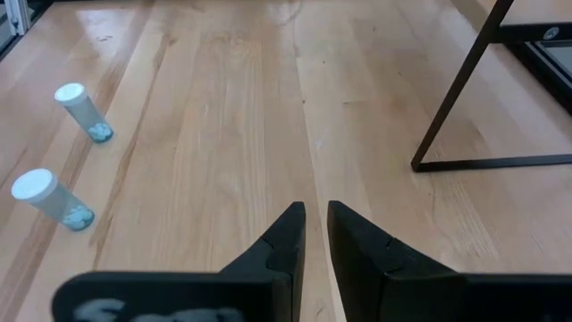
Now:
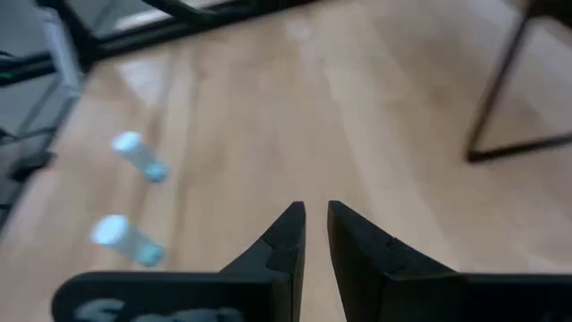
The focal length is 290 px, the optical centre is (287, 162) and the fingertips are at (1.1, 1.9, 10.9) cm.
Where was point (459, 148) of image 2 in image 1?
[408, 158]
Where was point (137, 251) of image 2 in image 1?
[65, 213]
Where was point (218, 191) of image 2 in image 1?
[166, 164]
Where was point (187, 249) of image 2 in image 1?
[124, 219]
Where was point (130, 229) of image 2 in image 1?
[59, 188]
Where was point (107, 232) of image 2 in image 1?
[29, 187]
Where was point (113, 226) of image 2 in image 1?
[38, 182]
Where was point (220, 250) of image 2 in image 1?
[161, 224]
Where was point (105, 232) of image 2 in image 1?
[25, 186]
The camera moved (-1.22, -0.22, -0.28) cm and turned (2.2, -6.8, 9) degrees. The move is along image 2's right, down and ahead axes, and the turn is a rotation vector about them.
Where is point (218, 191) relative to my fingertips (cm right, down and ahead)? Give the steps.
Same point in image 1: (166, 164)
Lens distortion: small, but there's too little parallax to triangulate reliably
Depth by eye: about 31.1 cm
Right of the camera = (x - centre x) * depth / focal length = (218 - 287) * 31.1 / 290 = -7.4 cm
Down from the camera = (y - centre y) * depth / focal length = (191 - 162) * 31.1 / 290 = 3.1 cm
From the fingertips = (right, down, depth) - fingertips = (-7.4, 3.1, 31.1) - (1.1, 1.9, 10.9) = (-8.5, 1.2, 20.2) cm
Would the fingertips close on that exact spot? no
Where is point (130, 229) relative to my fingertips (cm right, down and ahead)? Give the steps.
Same point in image 1: (59, 188)
Lens distortion: small, but there's too little parallax to triangulate reliably
Depth by eye: about 24.1 cm
Right of the camera = (x - centre x) * depth / focal length = (130 - 287) * 24.1 / 290 = -13.0 cm
Down from the camera = (y - centre y) * depth / focal length = (229 - 162) * 24.1 / 290 = 5.6 cm
From the fingertips = (right, down, depth) - fingertips = (-13.0, 5.6, 24.1) - (1.1, 1.9, 10.9) = (-14.1, 3.7, 13.2) cm
Would the fingertips close on that exact spot? no
